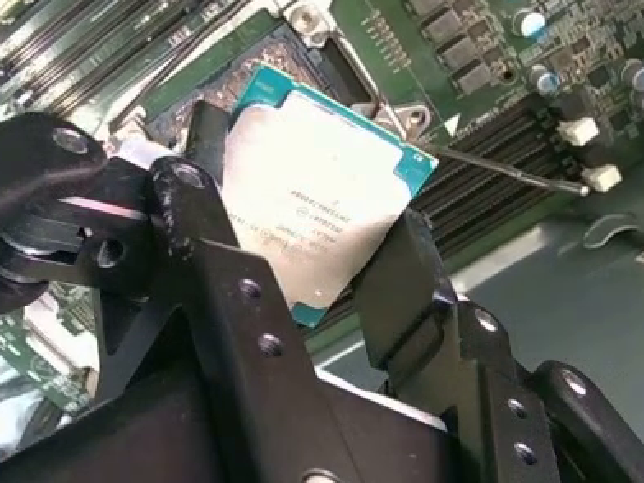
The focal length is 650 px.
Report the depth value at the spot at pixel x=485, y=217.
[A] 24.9 cm
[B] 73.0 cm
[C] 14.6 cm
[D] 42.6 cm
[A]
Depth to the spot at pixel x=460, y=386, please.
[A] 40.6 cm
[B] 20.5 cm
[C] 10.3 cm
[C]
I'm wondering how far the spot at pixel x=460, y=386 is from the spot at pixel x=529, y=475.
[A] 3.1 cm
[B] 2.0 cm
[B]
Which is closer to where the photo was taken from, the spot at pixel x=427, y=101 or the spot at pixel x=559, y=373?
[A] the spot at pixel x=559, y=373
[B] the spot at pixel x=427, y=101
[A]
camera to the spot at pixel x=270, y=383 distance pls
[A] 3.4 cm
[B] 15.1 cm
[C] 31.6 cm
[D] 7.2 cm
[D]
How far does the camera sit from the spot at pixel x=529, y=475?
[A] 5.6 cm
[B] 8.5 cm
[B]
I'd like the distance from the camera to the spot at pixel x=142, y=469.
[A] 6.2 cm
[B] 4.2 cm
[A]
what is distance between the spot at pixel x=485, y=217 and the spot at pixel x=559, y=373
[A] 13.7 cm
[B] 21.8 cm
[C] 34.8 cm
[A]
